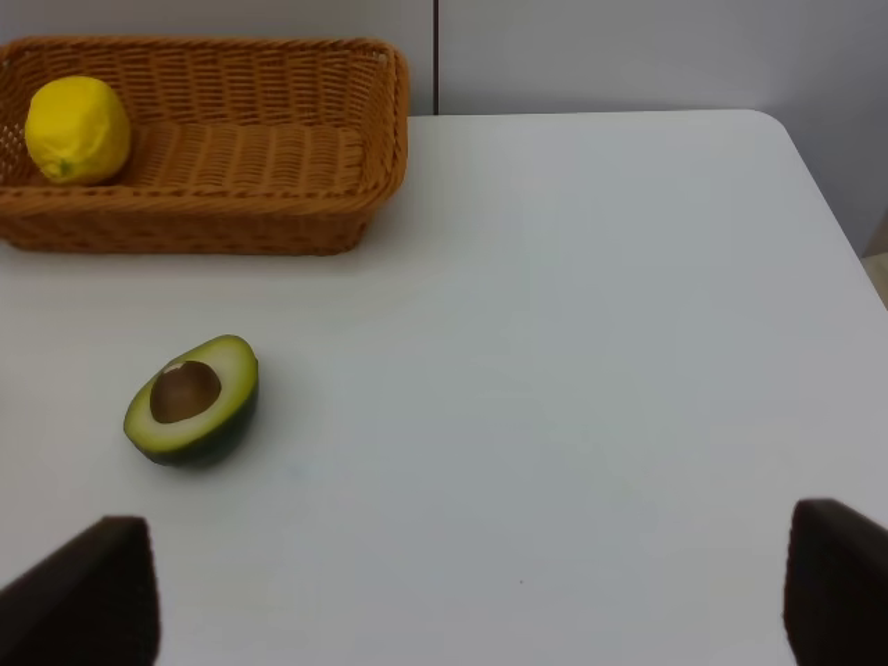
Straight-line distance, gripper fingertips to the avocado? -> Around 33.0 centimetres.
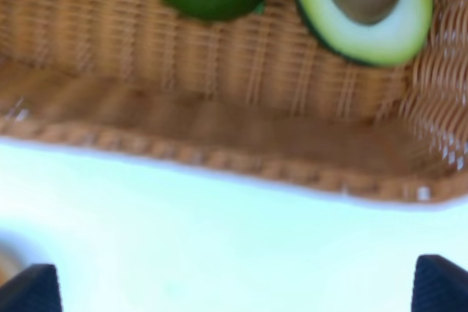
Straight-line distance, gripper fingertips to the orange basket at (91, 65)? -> Around 20.4 centimetres.
